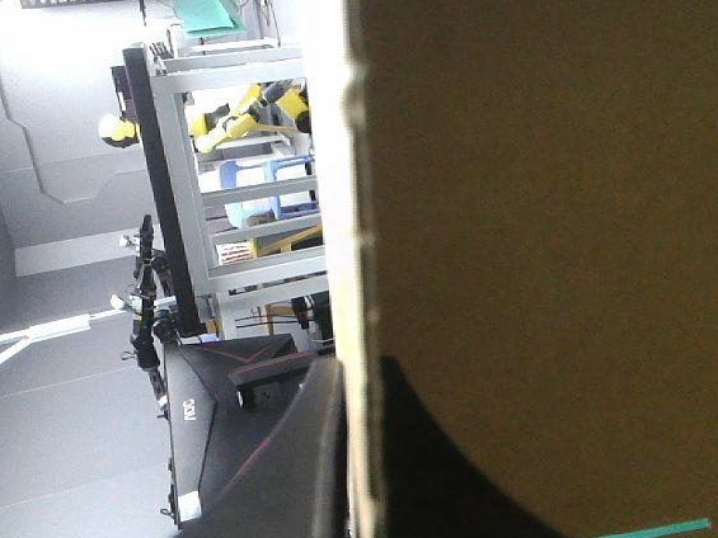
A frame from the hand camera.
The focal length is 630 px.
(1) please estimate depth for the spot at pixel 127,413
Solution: 351.4 cm.
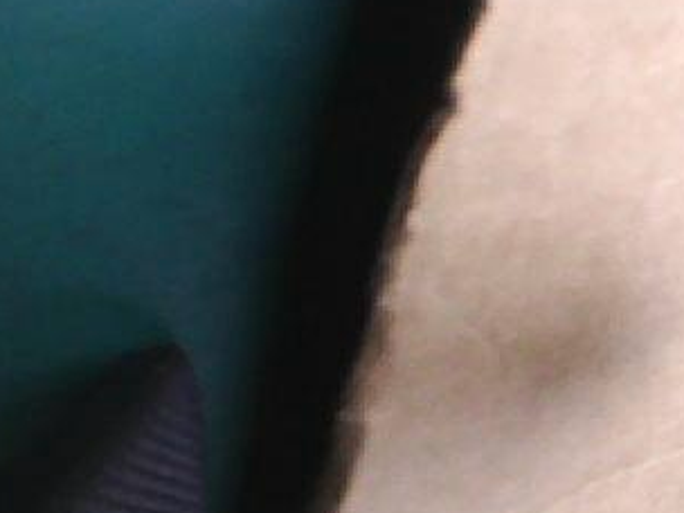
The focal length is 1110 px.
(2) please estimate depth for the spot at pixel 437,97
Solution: 11.4 cm.
